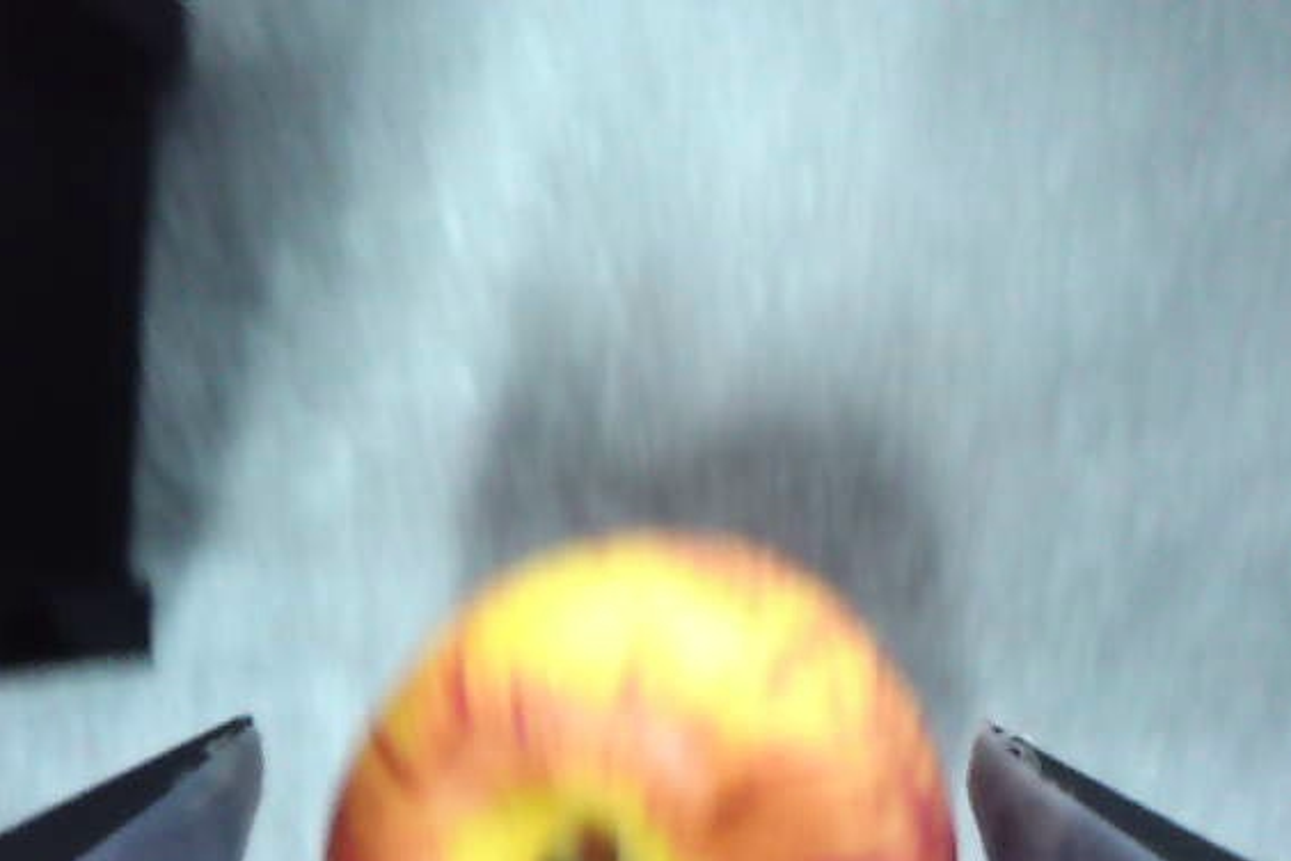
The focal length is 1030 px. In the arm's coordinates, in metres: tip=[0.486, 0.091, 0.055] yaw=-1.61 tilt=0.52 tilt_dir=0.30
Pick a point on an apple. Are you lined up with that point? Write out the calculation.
Apple: pixel (648, 784)
Where the gripper would land: (637, 745)
Gap right in the picture ≈ 0.007 m
Gap up in the picture ≈ -0.002 m
Picture right, in the arm's axes = (cos(yaw), sin(yaw)) = (cos(-1.61), sin(-1.61)) = (-0.039, -0.999)
Picture up, in the arm's axes = (-sin(yaw), cos(yaw)) = (0.999, -0.039)
Move = gap right * picture right + gap up * picture up = 0.007 * (-0.039, -0.999) + (-0.002) * (0.999, -0.039) = (-0.002, -0.007) m
Goal = tip + move = (0.486, 0.091) + (-0.002, -0.007) = (0.484, 0.084) m
Length of the move = sqrt((-0.002)^2 + (-0.007)^2) = 0.007 m
Lined up (within 0.02 m)? 0.007 < 0.02, so yes
